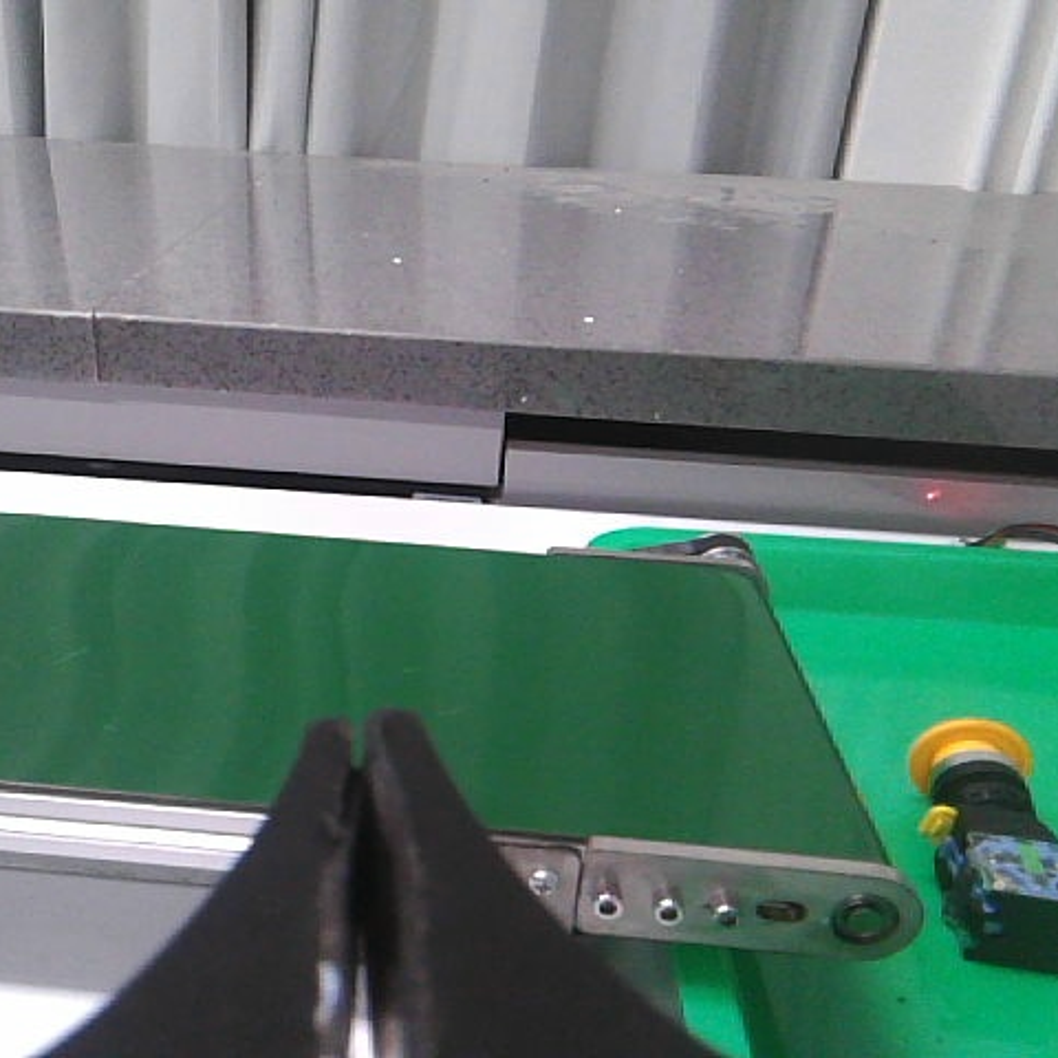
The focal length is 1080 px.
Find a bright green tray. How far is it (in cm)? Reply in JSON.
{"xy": [900, 642], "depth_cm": 44.5}
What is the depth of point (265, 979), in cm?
6.8
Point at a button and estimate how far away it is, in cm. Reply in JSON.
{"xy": [988, 834], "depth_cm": 31.4}
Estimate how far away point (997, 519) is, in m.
0.53
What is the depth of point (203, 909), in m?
0.08
